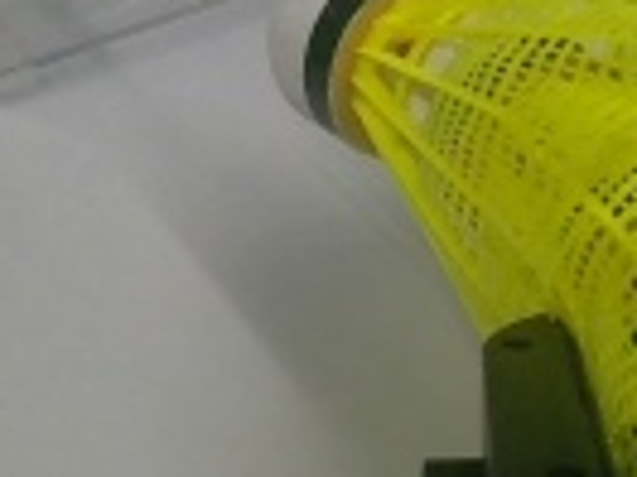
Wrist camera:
far object point x=156, y=267 vs the cork located at x=330, y=31: point x=156, y=267
point x=562, y=31 camera range: 0.110 metres
depth excess of point x=277, y=228 over point x=451, y=45: 0.060 metres
point x=50, y=137-point x=306, y=455 closer to camera: point x=306, y=455
the cork located at x=330, y=31 distance from point x=562, y=31: 0.034 metres
